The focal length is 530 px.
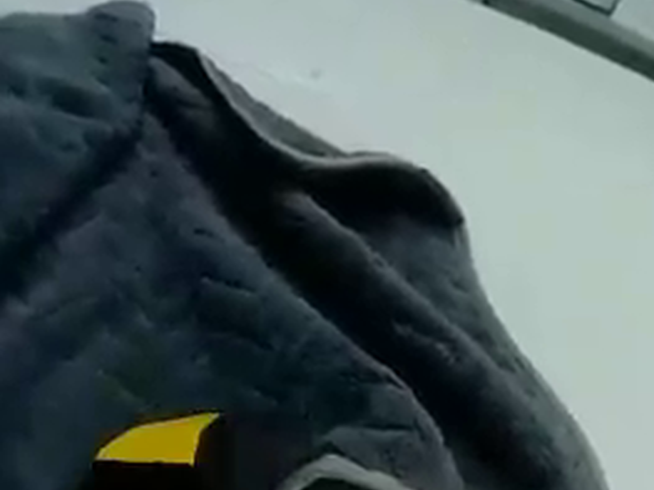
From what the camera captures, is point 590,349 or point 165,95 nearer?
point 590,349

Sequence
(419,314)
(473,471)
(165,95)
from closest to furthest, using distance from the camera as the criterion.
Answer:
(473,471)
(419,314)
(165,95)

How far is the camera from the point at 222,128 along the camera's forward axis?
26.5cm

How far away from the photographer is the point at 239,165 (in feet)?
0.81

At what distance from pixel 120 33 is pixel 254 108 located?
0.363ft

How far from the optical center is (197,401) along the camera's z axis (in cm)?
17.2

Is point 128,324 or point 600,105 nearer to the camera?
point 128,324

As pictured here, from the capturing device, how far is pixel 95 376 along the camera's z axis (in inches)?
6.64

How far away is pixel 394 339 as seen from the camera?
194 mm

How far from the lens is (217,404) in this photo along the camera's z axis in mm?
173

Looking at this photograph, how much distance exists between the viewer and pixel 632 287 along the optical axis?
0.28 meters

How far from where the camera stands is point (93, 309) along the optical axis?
190 mm

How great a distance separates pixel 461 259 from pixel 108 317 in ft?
0.54

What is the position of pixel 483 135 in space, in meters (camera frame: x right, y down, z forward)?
(0.124, -0.088, 0.401)

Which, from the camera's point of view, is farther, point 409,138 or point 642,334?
point 409,138

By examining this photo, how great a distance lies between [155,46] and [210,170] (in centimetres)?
11.8

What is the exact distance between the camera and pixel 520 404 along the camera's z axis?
17.7 cm

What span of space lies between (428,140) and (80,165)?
0.24m

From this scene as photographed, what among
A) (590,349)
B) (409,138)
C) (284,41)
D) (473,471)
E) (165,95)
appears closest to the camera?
(473,471)

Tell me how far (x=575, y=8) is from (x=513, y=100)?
1672 millimetres

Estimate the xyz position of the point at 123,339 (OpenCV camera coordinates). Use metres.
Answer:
(-0.078, 0.035, 0.184)

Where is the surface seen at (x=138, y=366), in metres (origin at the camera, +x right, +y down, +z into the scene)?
(-0.070, 0.043, 0.177)

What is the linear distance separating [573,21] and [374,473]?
8.198 feet
